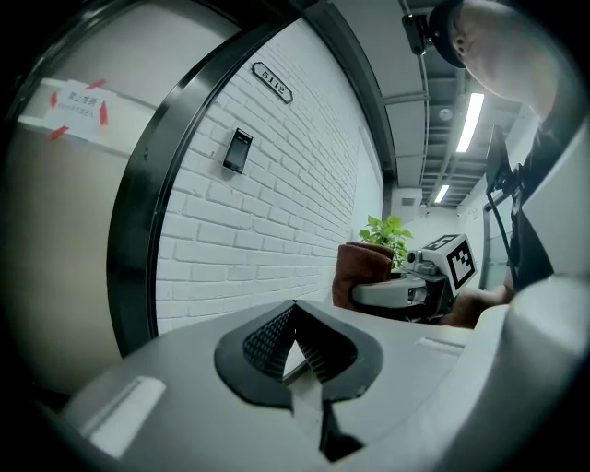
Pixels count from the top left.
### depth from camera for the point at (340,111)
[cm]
101.2 cm.

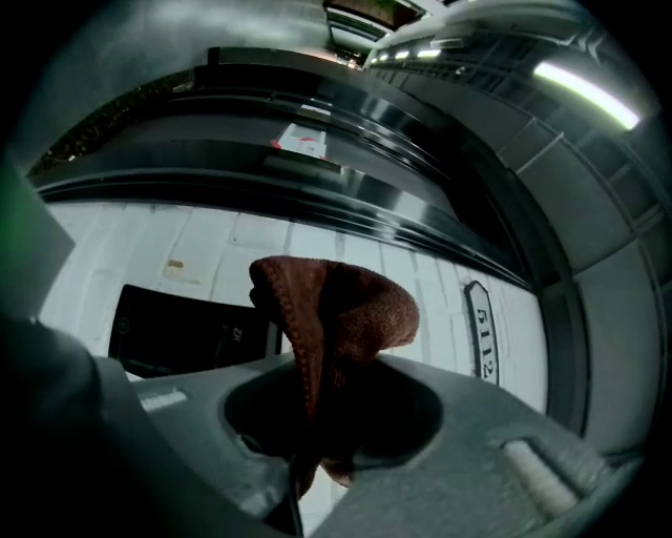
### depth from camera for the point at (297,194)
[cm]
17.3 cm.

